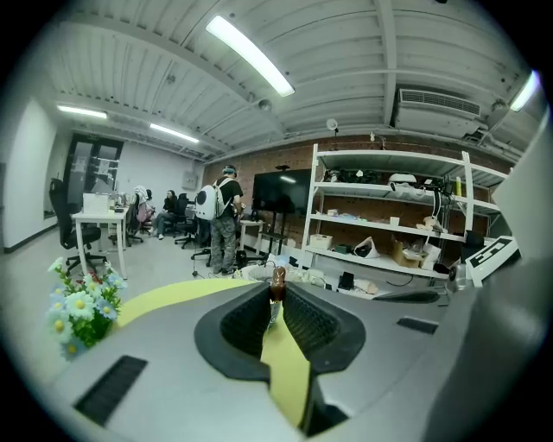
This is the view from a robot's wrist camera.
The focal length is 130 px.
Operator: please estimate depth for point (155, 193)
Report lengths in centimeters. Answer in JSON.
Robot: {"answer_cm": 375.0}
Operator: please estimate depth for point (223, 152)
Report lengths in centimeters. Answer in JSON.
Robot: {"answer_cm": 439.1}
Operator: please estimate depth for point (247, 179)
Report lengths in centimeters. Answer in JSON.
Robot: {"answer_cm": 368.7}
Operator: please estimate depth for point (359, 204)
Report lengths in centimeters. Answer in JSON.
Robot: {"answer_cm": 207.3}
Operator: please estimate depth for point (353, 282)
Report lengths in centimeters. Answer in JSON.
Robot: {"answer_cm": 151.6}
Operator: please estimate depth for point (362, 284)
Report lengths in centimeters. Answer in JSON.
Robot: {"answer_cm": 145.1}
